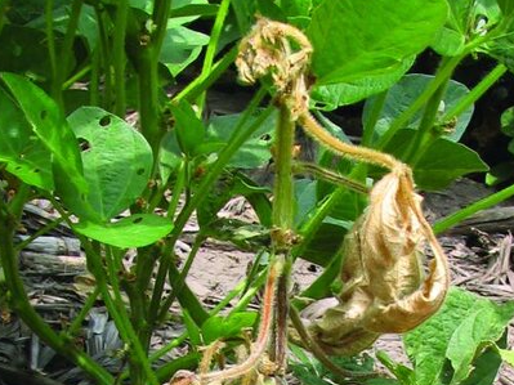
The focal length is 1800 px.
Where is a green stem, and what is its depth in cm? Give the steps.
Position in the image: (282, 224)
Edges: (280, 371), (282, 103)
Size in pixels = sqrt((282 - 280)^2 + (371 - 103)^2) = 268 px
Real size ≈ 10.7 cm
Distance = focal length * real size / size in pixels = 1800 * 10.7 / 268 = 71.9 cm
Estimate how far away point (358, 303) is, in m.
0.708
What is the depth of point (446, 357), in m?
0.795
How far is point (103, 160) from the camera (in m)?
0.741
